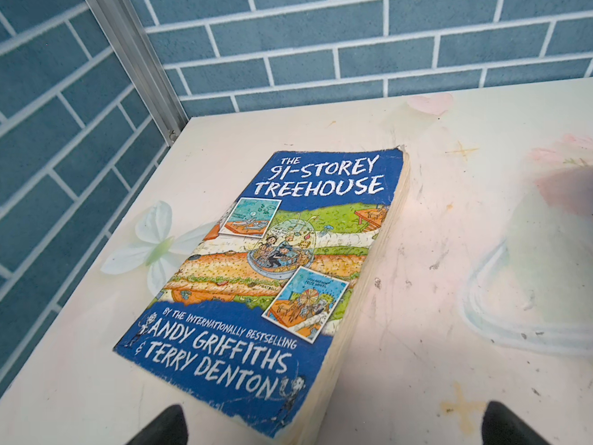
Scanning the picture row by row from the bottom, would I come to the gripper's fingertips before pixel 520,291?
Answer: Yes.
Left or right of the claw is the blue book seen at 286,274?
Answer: Left.
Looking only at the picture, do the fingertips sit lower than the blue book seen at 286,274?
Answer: Yes.
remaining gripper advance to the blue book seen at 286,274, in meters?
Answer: About 0.098 meters.
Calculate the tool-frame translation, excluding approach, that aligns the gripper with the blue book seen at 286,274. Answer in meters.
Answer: Left: 0.031 meters, down: 0.021 meters.
